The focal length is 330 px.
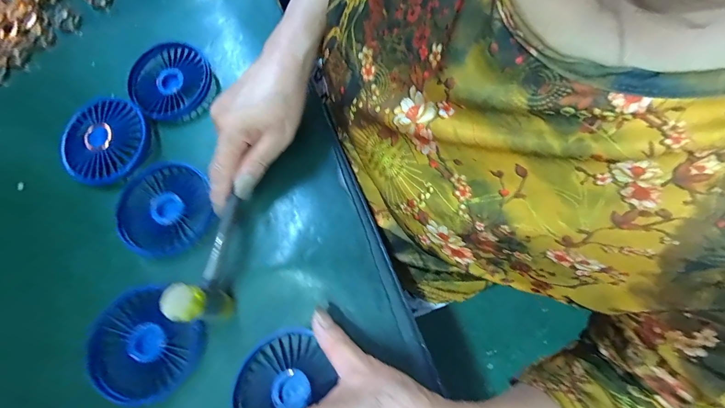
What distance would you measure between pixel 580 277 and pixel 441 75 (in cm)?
15.0

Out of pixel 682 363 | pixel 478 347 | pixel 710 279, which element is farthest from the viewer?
pixel 478 347

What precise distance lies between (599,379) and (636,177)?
162 millimetres

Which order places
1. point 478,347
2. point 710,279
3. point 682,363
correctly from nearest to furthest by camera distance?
point 710,279, point 682,363, point 478,347

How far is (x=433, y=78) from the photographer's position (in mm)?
196

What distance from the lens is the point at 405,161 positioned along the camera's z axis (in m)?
0.247

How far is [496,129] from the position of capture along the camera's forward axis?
0.599 ft

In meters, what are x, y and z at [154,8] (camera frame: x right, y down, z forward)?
(-0.259, -0.243, 0.412)

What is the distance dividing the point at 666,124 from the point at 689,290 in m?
0.093

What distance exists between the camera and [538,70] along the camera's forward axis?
0.157m

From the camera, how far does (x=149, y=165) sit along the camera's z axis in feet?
1.048

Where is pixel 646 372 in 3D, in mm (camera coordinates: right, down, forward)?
(185, 110, 216)

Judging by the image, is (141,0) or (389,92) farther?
(141,0)

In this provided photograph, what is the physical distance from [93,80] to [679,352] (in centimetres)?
58.7

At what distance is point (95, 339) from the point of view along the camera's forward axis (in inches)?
10.30

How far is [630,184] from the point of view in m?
0.157

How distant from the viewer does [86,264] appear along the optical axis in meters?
0.301

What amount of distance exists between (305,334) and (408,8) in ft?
0.827

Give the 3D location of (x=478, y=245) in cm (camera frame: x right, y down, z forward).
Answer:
(8.2, 2.9, 23.3)

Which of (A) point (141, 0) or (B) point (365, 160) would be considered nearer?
(B) point (365, 160)

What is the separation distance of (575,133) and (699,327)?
13.1cm

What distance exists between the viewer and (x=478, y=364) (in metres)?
0.920

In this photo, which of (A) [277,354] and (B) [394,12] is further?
(A) [277,354]
